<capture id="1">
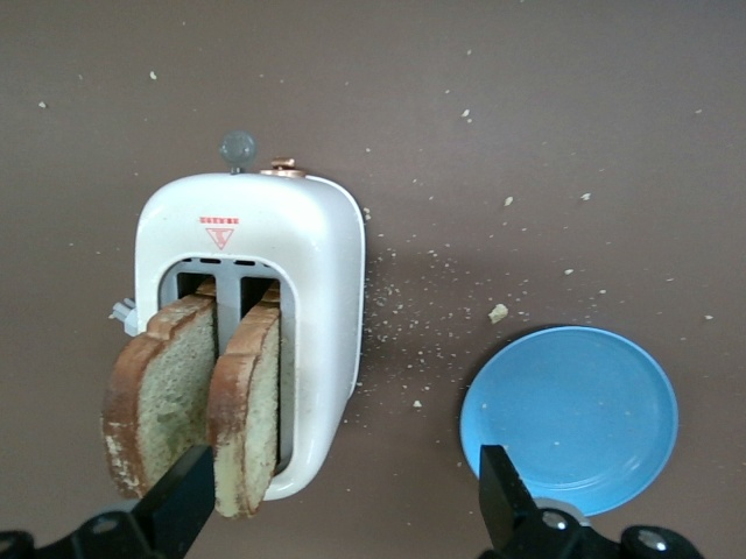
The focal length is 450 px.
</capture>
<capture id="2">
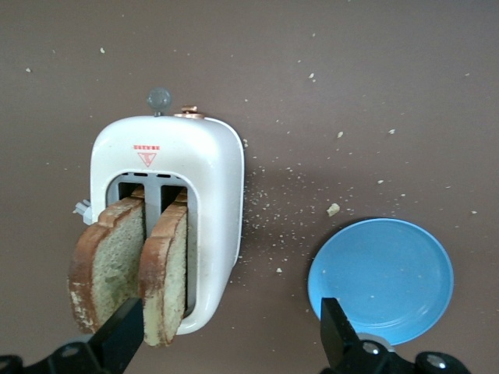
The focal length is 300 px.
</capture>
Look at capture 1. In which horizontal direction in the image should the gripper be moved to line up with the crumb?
Right.
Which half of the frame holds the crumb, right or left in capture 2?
Right.
